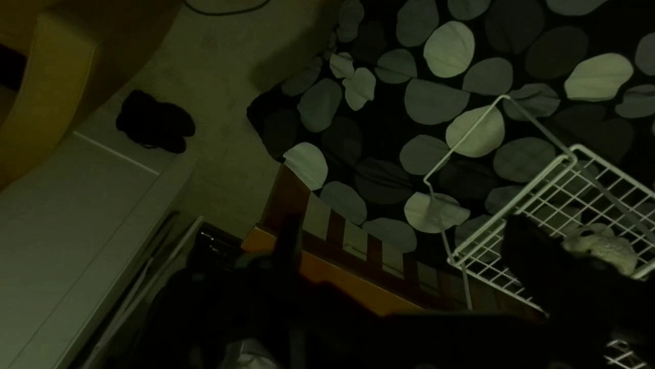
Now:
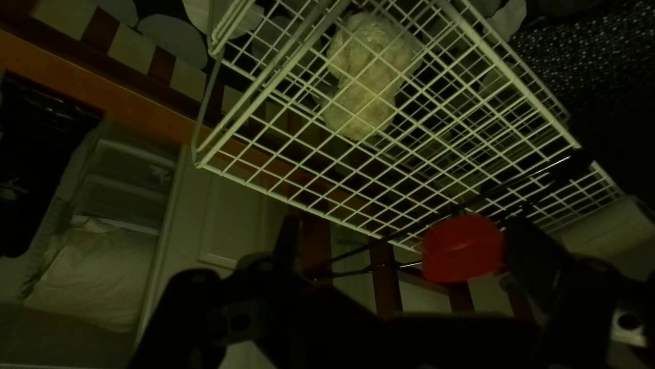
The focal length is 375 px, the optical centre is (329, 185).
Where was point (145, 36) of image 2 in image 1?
[365, 230]
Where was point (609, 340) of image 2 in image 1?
on the gripper
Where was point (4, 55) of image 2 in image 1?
hidden
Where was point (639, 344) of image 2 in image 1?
on the gripper
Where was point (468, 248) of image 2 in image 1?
out of view
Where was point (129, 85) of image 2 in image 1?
[363, 275]
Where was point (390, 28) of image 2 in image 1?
[623, 247]
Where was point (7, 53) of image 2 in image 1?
hidden
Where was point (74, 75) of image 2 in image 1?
[328, 270]
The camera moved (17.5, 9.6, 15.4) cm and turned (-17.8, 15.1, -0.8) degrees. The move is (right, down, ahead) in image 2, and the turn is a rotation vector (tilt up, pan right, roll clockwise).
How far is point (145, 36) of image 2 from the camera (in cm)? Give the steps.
Same point in image 1: (365, 230)
Lens distortion: small
Corrected for the turn = (365, 230) rotated by (17.8, -15.1, 0.8) degrees = (265, 111)
Disparity in x = 265 - 145 = 120 px
Pixels from centre = 265 - 329 = -64 px
Depth = (focal length * move right - pixels from centre * move ahead) / disparity = (375 * 17.5 - (-64) * 15.4) / 120 = (6562.5 - (-985.6)) / 120 = 7548.1 / 120 = 62.9 cm
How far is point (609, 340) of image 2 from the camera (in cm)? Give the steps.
Same point in image 1: it moves with the camera, so can't triangulate
Estimated depth ~ 8.0 cm
